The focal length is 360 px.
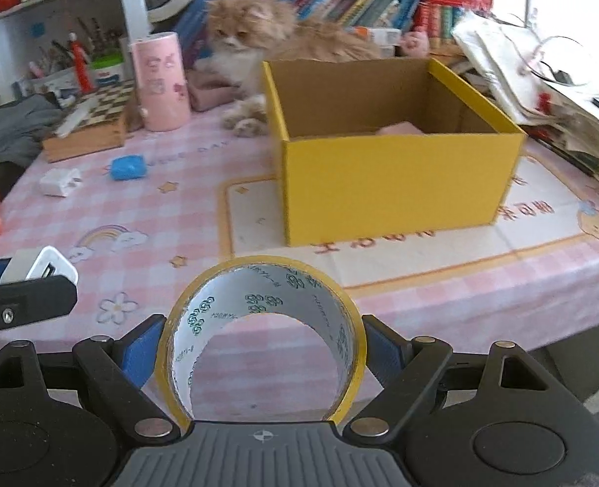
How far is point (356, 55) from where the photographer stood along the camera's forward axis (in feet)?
1.82

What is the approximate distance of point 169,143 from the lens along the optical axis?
53.1 cm

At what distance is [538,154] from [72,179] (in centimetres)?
72.9

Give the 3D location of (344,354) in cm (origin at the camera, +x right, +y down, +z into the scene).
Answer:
(1.7, 4.1, 13.1)

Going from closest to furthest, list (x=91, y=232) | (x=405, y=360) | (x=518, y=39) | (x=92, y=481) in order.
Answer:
(x=92, y=481) < (x=405, y=360) < (x=91, y=232) < (x=518, y=39)

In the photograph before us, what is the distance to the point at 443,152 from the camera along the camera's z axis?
294 millimetres

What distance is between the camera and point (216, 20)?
57.5 centimetres

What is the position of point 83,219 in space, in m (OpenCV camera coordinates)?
(-0.260, -0.029, 0.392)

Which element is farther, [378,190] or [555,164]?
[555,164]

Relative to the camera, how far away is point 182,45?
0.70 metres

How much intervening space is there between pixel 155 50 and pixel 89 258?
13.57 inches

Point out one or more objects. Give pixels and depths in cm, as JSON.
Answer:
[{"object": "open yellow box", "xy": [391, 151], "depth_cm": 28.8}, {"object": "yellow tape roll", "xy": [261, 336], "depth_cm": 28.7}, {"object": "pink cylinder", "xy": [162, 80], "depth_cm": 51.5}, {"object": "fluffy orange cat", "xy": [263, 38], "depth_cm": 59.1}]

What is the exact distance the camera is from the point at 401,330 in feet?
1.01

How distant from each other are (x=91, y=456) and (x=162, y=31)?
84.2 cm

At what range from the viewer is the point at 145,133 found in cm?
56.8

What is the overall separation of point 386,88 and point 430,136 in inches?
8.50

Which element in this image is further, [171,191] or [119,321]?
[171,191]

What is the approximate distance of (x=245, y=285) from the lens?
0.484ft
